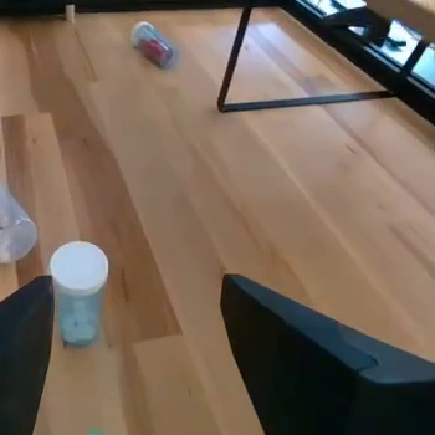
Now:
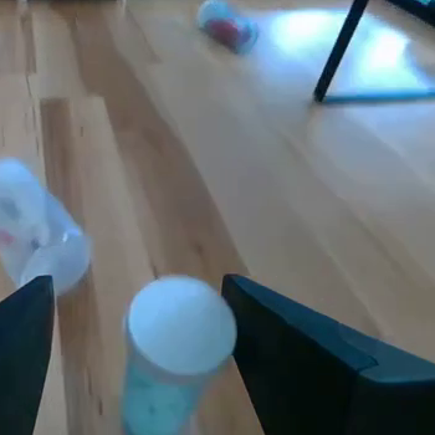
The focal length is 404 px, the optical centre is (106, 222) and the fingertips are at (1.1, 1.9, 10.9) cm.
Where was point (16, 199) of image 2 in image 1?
out of view
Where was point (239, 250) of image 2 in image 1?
[144, 229]
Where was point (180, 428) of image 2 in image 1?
[95, 335]
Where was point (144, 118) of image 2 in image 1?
[82, 129]
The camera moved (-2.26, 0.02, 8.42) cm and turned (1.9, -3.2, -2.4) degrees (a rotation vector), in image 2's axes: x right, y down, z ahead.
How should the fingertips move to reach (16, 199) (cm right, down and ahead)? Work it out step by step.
Match in image 1: out of view, so can't triangulate
Depth by eye ≈ 17.8 cm
Right of the camera = (x − centre x) × depth / focal length = (16 − 106) × 17.8 / 404 = -4.0 cm
Down from the camera = (y − centre y) × depth / focal length = (199 − 222) × 17.8 / 404 = -1.0 cm
Offset = (right, down, depth) − fingertips = (-4.0, -1.0, 17.8) − (1.1, 1.9, 10.9) = (-5.1, -2.9, 6.9) cm
Would the fingertips close on that exact spot? no
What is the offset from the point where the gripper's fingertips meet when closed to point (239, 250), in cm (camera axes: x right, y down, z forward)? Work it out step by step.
Match in image 1: (144, 229)
Lens distortion: small
Corrected for the turn = (144, 229) rotated by (-1.9, 3.2, 2.4) degrees = (166, 245)
Shift in x = 166 − 239 = -73 px
Pixels from centre = 166 − 106 = 60 px
Depth = (focal length × move right − pixels from centre × move ahead) / shift = (404 × (-2.26) − 60 × 8.42) / (-73) = (-913.04 − 505.2) / (-73) = -1418.24 / (-73) = 19.4 cm
Right of the camera = (x − centre x) × depth / focal length = (239 − 106) × 19.4 / 404 = 6.4 cm
Down from the camera = (y − centre y) × depth / focal length = (250 − 222) × 19.4 / 404 = 1.3 cm
Offset = (right, down, depth) − fingertips = (6.4, 1.3, 19.4) − (1.1, 1.9, 10.9) = (5.3, -0.6, 8.5) cm
Would the fingertips close on that exact spot? no
